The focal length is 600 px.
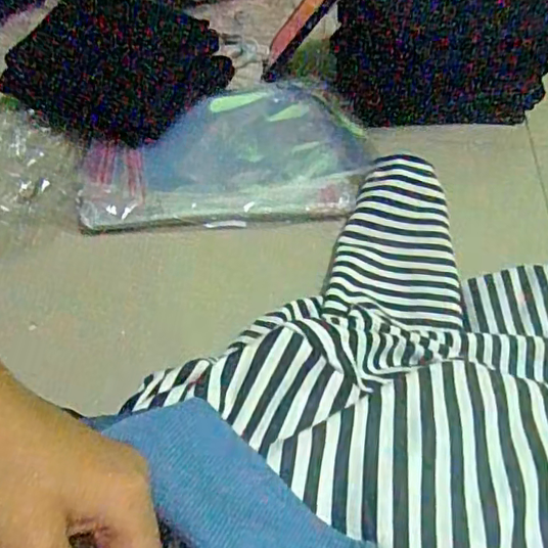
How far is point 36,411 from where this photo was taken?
239 mm

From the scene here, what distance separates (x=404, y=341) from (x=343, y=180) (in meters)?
0.25

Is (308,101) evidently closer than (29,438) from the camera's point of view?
No

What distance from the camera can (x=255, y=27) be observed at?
30.20 inches

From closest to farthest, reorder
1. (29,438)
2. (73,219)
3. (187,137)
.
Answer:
(29,438) → (73,219) → (187,137)

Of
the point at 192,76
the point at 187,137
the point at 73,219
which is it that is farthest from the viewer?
the point at 192,76

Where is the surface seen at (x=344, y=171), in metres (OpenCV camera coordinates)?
(0.070, -0.104, 0.603)

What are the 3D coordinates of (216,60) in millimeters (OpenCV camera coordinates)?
(-68, -254, 694)

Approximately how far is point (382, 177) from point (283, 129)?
0.13 metres

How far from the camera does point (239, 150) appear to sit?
0.64 meters

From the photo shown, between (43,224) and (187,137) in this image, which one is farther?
(187,137)

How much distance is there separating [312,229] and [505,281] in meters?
0.18

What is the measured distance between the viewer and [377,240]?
1.878 feet

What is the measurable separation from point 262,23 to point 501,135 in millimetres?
336

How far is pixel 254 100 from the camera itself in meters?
0.67

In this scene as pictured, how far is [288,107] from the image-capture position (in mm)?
658

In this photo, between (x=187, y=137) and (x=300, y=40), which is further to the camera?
(x=300, y=40)

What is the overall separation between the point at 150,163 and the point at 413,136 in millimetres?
295

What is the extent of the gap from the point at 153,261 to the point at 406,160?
0.27m

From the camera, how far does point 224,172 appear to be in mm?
619

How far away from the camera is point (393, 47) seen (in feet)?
2.43

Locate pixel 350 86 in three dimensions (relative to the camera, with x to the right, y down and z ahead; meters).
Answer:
(0.099, -0.246, 0.776)

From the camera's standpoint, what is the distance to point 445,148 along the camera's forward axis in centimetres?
68.2
